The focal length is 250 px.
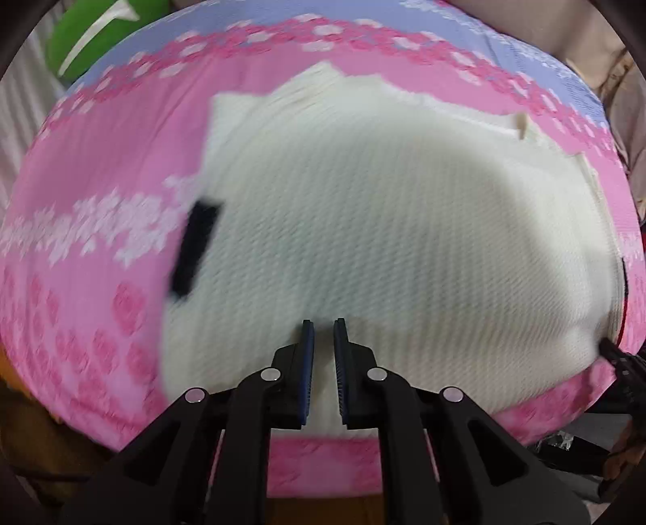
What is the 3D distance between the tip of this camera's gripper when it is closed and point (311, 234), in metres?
0.052

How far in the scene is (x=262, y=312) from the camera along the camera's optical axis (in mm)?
123

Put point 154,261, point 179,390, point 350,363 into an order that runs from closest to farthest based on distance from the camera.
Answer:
point 350,363 < point 179,390 < point 154,261

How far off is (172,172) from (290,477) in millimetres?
234

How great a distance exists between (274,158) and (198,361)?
129 mm

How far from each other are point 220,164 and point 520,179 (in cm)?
23.7

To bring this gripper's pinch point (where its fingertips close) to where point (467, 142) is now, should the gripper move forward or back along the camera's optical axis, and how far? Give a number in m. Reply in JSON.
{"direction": "forward", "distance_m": 0.030}

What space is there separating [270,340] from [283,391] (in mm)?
47

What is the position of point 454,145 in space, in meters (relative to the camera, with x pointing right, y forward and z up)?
(0.102, 0.156, 0.092)

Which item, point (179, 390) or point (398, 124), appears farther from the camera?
point (398, 124)

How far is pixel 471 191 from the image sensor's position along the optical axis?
14.2 centimetres

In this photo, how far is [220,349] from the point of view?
0.118 m

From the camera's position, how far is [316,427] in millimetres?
112

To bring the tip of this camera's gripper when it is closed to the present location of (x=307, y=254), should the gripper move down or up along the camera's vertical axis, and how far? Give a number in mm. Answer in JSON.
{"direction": "up", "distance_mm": 40}

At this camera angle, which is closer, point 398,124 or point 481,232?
point 481,232

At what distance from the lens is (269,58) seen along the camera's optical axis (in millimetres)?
202

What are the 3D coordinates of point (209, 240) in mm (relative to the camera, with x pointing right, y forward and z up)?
(-64, 130, 14)

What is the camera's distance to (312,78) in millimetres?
162

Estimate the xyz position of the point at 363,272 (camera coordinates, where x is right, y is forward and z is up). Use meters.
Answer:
(0.021, 0.127, -0.004)

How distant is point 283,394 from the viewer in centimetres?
7.4

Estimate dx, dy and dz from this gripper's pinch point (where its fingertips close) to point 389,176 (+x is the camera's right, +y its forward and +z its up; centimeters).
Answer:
(4.1, 1.1, 8.9)

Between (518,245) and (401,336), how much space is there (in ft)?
0.353

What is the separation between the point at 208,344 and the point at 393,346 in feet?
0.321

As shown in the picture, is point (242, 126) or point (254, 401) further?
point (242, 126)

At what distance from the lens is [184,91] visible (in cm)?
18.5

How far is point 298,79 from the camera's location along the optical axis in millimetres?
164

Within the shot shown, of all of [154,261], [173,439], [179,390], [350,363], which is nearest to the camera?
[173,439]
